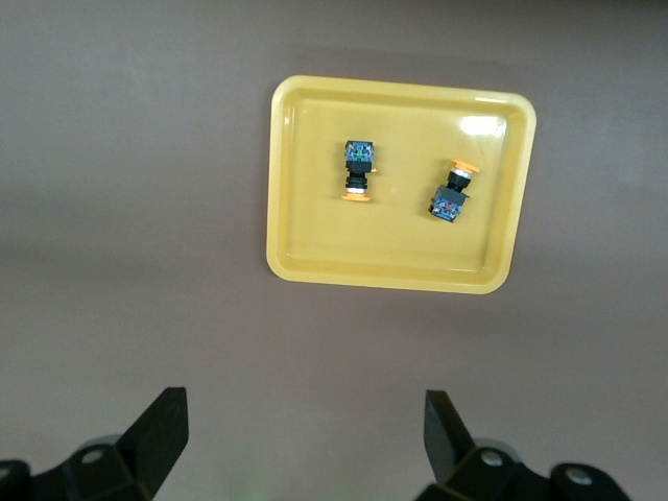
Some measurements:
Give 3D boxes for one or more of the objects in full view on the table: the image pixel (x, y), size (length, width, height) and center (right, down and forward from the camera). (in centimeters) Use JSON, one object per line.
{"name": "yellow plastic tray", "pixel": [391, 240], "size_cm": [33.3, 26.4, 2.6], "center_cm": [8.2, -8.0, 54.1]}

